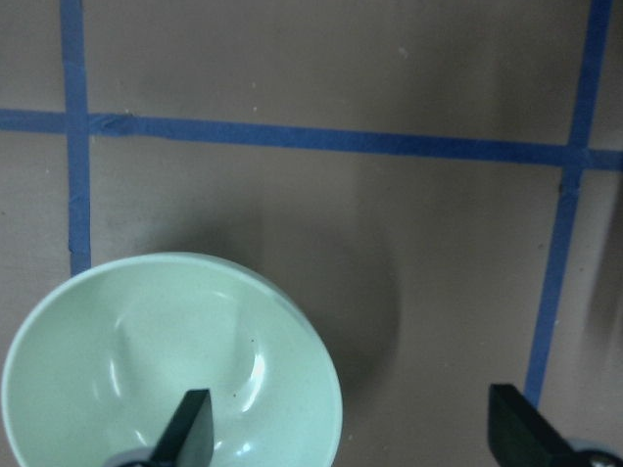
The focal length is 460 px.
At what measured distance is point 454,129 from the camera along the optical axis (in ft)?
0.70

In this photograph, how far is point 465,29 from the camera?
204mm

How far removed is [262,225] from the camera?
0.728ft

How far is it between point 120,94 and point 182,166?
0.137ft

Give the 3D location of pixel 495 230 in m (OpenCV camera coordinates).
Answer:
(0.090, -0.001, 0.224)

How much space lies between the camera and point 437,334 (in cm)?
23.6

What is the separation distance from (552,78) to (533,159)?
0.04 meters

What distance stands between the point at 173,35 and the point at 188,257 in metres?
0.10

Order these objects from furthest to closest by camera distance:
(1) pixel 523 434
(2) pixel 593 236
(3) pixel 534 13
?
(2) pixel 593 236 > (3) pixel 534 13 > (1) pixel 523 434

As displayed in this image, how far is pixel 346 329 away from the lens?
0.769 feet

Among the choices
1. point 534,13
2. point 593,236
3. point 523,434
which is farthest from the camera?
point 593,236

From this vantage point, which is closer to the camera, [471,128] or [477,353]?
[471,128]

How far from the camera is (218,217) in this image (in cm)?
22.1

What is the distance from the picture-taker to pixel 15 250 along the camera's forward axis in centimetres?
22.3

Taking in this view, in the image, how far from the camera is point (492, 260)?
22.7cm

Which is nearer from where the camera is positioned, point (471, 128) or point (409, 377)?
point (471, 128)

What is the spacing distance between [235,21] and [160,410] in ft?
0.63

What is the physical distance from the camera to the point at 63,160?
214 millimetres

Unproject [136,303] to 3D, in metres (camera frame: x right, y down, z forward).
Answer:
(-0.083, 0.034, 0.218)

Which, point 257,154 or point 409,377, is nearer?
point 257,154

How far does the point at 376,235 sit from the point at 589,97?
0.12m

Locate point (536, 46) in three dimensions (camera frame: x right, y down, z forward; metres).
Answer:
(0.102, -0.085, 0.205)

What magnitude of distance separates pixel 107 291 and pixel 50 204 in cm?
5.7
